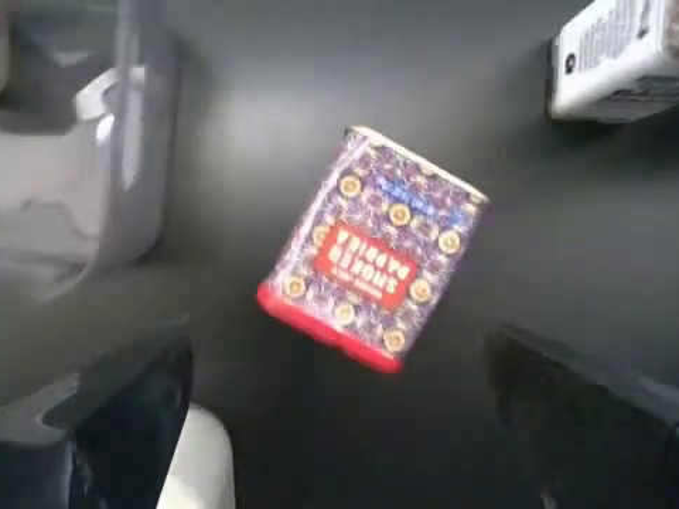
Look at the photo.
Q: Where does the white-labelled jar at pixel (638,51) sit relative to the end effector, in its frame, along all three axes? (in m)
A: Right: 0.111 m / up: 0.067 m / forward: 0.081 m
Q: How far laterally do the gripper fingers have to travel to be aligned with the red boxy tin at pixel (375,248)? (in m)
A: Right: 0.021 m
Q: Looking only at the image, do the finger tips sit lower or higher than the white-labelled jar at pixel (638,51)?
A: Lower
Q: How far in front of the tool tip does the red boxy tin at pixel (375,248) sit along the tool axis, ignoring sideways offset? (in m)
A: ~0.078 m
